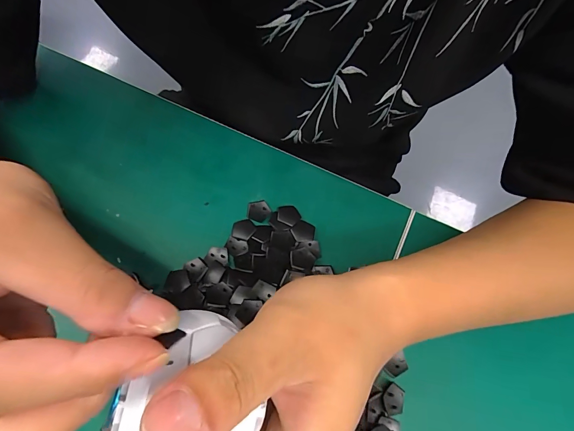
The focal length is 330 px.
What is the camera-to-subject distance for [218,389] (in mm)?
100

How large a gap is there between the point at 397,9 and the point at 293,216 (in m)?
0.158

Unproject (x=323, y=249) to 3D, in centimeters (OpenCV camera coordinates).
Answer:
(2.9, 2.7, 26.1)

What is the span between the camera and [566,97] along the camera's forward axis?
0.201m

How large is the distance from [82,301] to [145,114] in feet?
0.793

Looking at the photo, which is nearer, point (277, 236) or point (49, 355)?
point (49, 355)

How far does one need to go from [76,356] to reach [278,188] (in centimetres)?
20.9

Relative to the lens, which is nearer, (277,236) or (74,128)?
(277,236)

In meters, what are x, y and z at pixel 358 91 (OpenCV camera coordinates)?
(0.054, -0.094, 0.249)

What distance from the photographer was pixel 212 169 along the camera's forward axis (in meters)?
0.287

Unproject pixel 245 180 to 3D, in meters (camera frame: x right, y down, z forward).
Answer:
(-0.036, -0.031, 0.287)

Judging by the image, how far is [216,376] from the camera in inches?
4.03

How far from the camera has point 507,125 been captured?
3.755ft

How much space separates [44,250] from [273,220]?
0.175 metres

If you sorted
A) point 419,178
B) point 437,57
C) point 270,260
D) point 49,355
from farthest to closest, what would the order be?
1. point 419,178
2. point 270,260
3. point 437,57
4. point 49,355

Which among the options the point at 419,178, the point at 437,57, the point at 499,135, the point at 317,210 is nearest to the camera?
the point at 437,57

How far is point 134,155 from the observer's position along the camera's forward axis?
0.289 metres

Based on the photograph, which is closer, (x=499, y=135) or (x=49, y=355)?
(x=49, y=355)

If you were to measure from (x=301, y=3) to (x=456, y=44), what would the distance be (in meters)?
0.101

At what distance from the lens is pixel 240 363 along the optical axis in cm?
10.7

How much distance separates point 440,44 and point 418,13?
23mm

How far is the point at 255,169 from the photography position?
0.291 meters

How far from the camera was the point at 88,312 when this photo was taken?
0.104 meters
